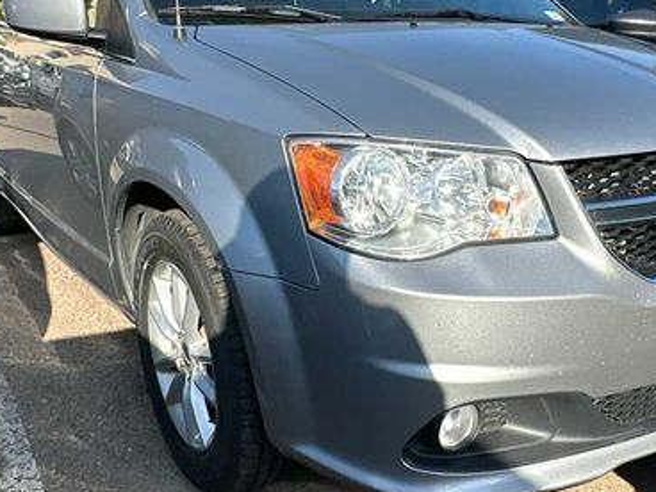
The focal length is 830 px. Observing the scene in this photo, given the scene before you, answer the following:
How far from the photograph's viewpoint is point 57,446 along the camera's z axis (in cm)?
272

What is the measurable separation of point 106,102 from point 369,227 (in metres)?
1.19

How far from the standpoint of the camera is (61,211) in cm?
320

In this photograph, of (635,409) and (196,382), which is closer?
(635,409)

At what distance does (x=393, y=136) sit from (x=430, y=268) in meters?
0.31

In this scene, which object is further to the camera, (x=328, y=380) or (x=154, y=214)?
(x=154, y=214)

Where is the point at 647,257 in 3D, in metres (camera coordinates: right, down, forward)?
(0.74, 0.03, 1.85)

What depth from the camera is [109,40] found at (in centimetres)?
262

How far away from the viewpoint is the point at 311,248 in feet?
5.83

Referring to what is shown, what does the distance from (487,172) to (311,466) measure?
30.6 inches

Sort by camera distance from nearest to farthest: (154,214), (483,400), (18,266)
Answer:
(483,400)
(154,214)
(18,266)

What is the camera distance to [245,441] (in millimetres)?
2113

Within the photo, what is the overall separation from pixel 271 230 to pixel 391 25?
3.19 feet

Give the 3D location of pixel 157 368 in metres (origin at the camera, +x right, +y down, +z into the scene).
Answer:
(-0.51, 0.36, 2.55)

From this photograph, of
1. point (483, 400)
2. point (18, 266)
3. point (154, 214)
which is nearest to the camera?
point (483, 400)

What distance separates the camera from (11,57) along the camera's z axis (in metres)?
3.65

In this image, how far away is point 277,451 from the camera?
2.13 m

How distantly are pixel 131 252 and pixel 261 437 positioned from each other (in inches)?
31.6

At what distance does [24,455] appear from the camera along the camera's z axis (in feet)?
8.79

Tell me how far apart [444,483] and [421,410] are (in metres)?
0.19

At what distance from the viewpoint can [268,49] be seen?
219cm

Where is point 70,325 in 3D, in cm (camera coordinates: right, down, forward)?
(-110, 34, 369)

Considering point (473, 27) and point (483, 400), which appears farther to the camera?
point (473, 27)
